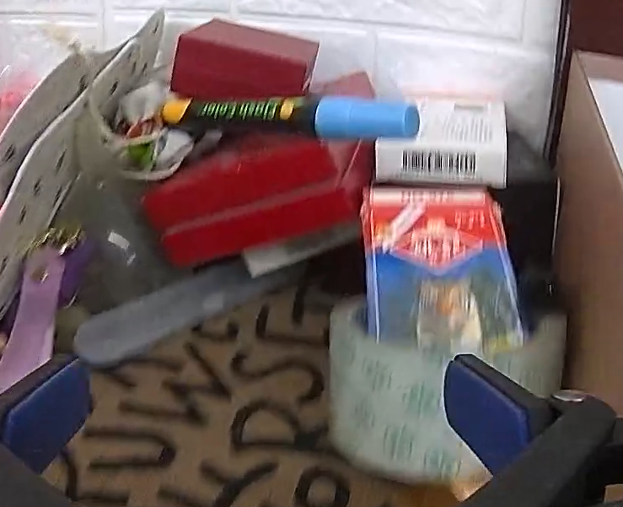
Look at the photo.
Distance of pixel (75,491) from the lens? 22.2 cm
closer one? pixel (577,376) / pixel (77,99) pixel (577,376)
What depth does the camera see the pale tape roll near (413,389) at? 20.4 cm
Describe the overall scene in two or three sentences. A cluttered surface in front of a white brick-patterned wall holds boxes, stationery and other small items, with dark lettering across the brown surface beneath them. The tips of a gripper with dark blue pads show at the lower left and lower right. The picture is slightly blurry.
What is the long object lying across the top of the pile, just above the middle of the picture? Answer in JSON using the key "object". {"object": "marker"}
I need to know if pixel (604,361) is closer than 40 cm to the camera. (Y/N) Y
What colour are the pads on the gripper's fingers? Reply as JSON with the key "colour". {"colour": "dark blue"}
